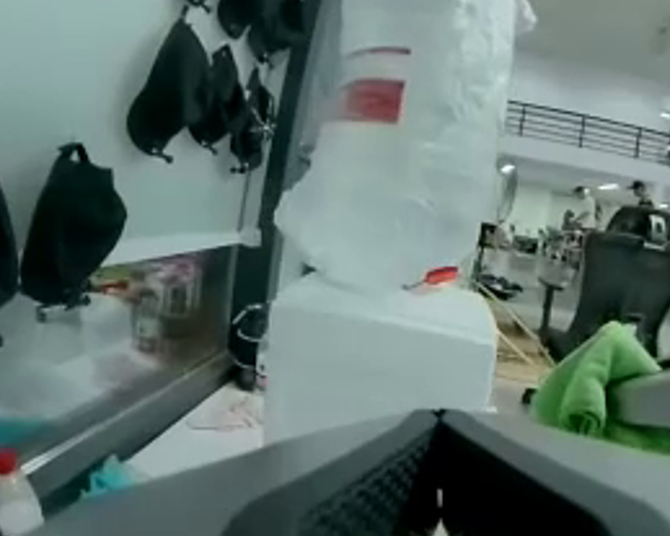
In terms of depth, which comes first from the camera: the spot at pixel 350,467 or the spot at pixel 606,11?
the spot at pixel 350,467
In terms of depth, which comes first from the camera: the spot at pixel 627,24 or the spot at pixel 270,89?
the spot at pixel 270,89
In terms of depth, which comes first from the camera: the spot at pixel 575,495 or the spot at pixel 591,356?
the spot at pixel 575,495
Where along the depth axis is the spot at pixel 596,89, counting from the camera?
around 359.3 cm
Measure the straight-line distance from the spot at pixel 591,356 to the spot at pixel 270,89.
around 112.7 cm
